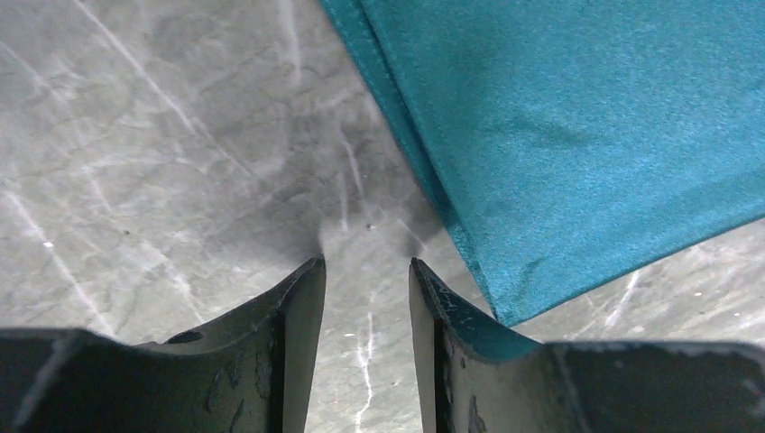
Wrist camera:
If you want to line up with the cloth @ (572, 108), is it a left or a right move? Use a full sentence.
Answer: Compared with the jaws, the cloth @ (572, 108) is off to the right.
